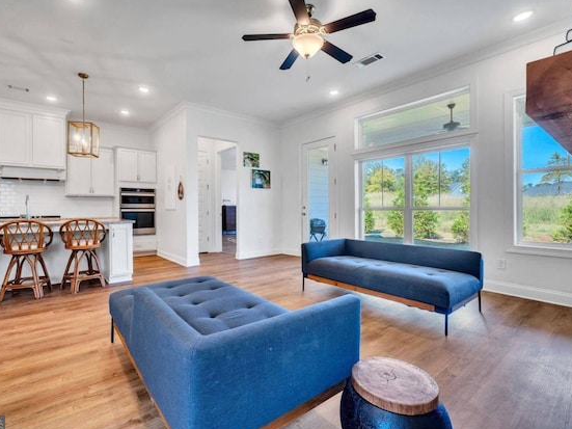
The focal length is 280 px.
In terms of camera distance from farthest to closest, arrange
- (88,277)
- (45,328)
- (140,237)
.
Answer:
(140,237), (88,277), (45,328)

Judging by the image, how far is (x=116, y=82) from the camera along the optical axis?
410cm

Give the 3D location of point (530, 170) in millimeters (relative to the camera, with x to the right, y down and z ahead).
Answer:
(2824, -503, 3444)

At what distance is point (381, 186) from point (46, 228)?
4791 millimetres

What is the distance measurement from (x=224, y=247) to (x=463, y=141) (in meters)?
5.62

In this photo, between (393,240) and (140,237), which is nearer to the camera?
(393,240)

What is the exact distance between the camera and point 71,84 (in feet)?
13.5

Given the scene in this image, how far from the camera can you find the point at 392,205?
4.69m

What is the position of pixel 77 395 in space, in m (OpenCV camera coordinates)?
(-1.22, 1.05, 1.58)

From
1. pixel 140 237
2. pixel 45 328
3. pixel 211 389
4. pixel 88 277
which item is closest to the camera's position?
pixel 211 389

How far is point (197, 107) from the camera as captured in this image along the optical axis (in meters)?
5.09

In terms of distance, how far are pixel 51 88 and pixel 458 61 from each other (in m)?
5.92

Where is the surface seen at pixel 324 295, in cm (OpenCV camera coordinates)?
(45, 98, 344)

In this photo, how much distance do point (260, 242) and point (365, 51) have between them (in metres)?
3.98

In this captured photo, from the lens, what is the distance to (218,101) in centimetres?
497

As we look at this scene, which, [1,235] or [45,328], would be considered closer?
[45,328]

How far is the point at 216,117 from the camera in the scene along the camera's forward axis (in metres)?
5.39

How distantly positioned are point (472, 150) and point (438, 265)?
5.73ft

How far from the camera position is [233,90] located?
15.0 ft

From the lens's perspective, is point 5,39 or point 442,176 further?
point 442,176

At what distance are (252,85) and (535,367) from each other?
14.6 feet

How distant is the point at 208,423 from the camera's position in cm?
95

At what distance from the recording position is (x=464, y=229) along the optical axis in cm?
397
